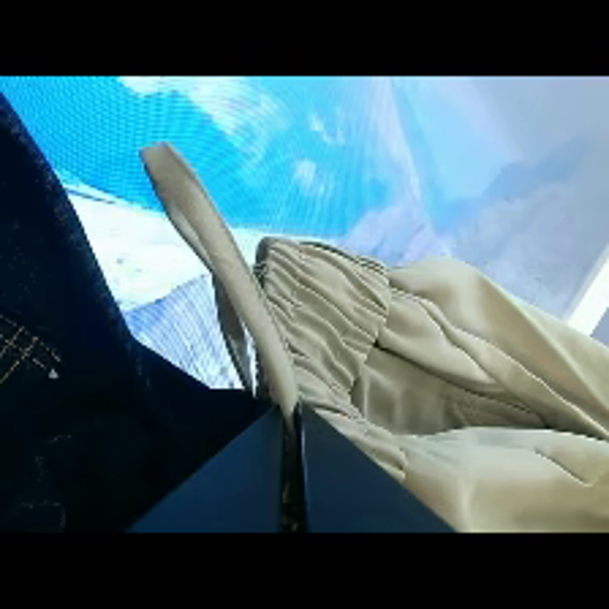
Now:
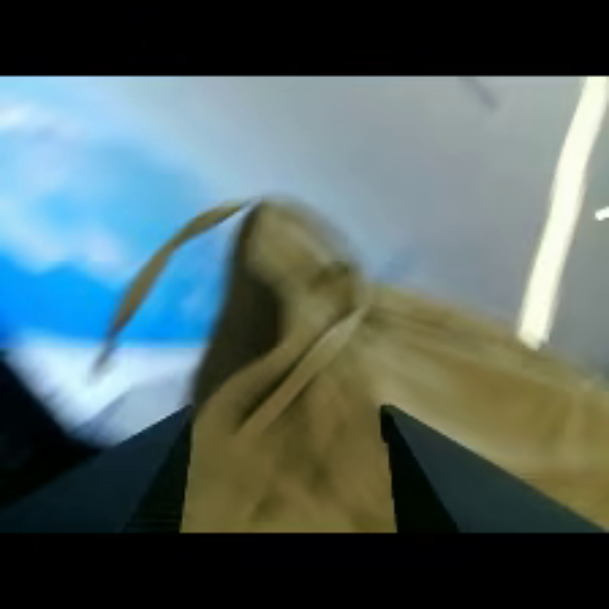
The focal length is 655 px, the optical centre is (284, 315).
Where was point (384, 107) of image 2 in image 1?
out of view
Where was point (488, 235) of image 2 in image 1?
out of view
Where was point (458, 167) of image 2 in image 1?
out of view
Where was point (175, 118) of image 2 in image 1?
out of view
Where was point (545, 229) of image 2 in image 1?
out of view
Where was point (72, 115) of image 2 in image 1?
out of view
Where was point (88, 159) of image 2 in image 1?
out of view
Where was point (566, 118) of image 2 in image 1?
out of view
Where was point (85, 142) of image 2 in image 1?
out of view
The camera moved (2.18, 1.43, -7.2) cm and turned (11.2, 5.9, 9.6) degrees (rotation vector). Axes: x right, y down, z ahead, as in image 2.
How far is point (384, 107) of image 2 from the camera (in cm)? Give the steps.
In image 1: out of view, so can't triangulate
Depth ≈ 45.4 cm
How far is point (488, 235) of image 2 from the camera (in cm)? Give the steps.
In image 1: out of view, so can't triangulate
Depth ≈ 50.1 cm
